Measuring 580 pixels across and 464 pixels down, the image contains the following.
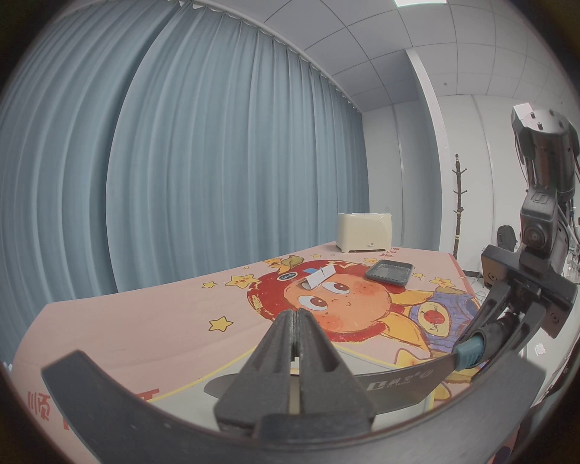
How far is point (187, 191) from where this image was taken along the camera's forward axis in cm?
74.3

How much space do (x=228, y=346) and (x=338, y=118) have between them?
8.206ft

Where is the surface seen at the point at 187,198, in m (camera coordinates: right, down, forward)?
(-0.549, -0.175, 0.746)

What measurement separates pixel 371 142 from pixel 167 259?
3243 mm

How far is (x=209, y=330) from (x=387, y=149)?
3.126 meters

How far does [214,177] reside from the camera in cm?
84.8

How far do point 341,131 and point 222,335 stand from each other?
2419mm

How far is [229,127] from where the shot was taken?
2.865 feet

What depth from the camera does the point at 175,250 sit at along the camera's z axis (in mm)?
741

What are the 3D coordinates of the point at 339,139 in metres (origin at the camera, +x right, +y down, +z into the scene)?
(0.666, -1.218, 1.866)

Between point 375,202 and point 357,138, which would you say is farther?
point 375,202

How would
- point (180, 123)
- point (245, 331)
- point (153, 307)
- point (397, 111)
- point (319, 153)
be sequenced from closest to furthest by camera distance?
point (245, 331), point (153, 307), point (180, 123), point (319, 153), point (397, 111)

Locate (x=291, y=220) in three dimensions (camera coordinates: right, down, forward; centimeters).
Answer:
(1.0, -8.1, 133.8)

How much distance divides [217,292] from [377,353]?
0.309 m

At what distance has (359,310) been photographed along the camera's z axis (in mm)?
236

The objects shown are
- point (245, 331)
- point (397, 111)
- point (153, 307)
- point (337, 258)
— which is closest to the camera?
point (245, 331)

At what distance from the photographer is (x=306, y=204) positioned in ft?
4.785

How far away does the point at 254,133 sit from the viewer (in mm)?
1000

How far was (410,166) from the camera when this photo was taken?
1.997m

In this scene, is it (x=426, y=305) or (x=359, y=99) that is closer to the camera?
(x=426, y=305)

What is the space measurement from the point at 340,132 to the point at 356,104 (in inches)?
42.56

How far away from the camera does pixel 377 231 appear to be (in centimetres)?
59.5

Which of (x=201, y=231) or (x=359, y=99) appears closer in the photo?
(x=201, y=231)
